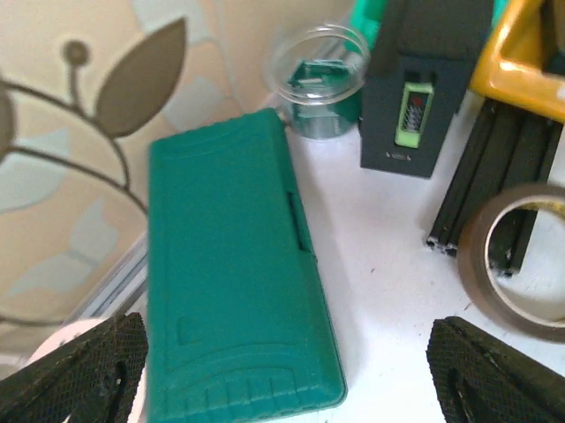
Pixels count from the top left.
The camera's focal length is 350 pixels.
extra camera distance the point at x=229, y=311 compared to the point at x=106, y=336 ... 0.14 meters
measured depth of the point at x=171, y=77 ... 0.29 meters
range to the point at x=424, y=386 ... 0.22 meters
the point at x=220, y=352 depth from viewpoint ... 0.21 meters
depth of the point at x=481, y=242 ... 0.22 meters
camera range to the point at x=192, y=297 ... 0.23 meters
